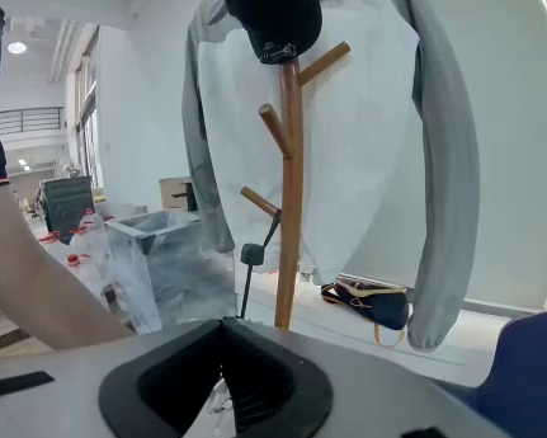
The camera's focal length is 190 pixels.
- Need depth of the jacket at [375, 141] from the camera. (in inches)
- It's roughly 9.5 in from the lens.
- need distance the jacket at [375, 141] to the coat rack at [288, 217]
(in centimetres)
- It's about 16.3 cm.
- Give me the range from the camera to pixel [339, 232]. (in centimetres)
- It's about 29.2 cm away.
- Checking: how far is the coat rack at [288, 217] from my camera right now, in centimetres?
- It's roughly 31.0 cm from the lens.
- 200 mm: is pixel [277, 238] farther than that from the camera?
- Yep.
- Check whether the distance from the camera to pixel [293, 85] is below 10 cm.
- Nope.
